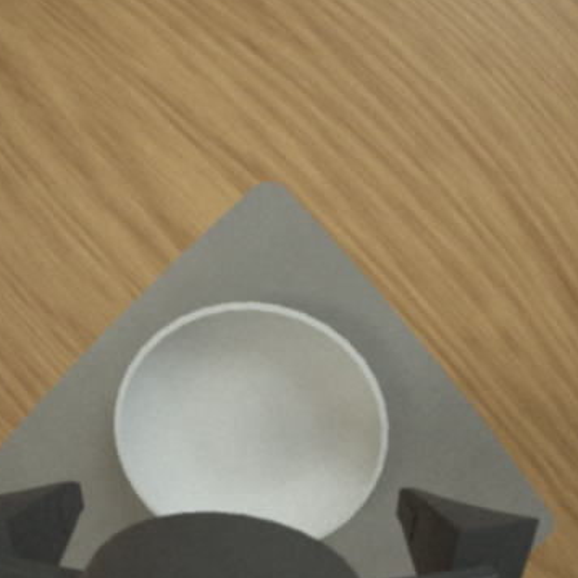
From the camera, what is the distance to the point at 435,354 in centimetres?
21.7

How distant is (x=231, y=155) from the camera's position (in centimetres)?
21.0

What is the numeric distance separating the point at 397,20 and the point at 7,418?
0.316 m

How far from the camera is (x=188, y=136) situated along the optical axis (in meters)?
0.209

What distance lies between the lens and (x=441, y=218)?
21.2 cm

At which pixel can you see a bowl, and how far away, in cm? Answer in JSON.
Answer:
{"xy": [252, 418], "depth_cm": 21.2}

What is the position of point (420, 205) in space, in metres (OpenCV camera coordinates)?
(0.065, -0.042, 0.212)

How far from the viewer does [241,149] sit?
0.210 meters

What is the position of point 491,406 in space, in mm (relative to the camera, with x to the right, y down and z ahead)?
(111, 62, 219)

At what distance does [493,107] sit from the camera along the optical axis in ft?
0.684

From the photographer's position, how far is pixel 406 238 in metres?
0.213

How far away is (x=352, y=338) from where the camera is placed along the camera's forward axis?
214 mm
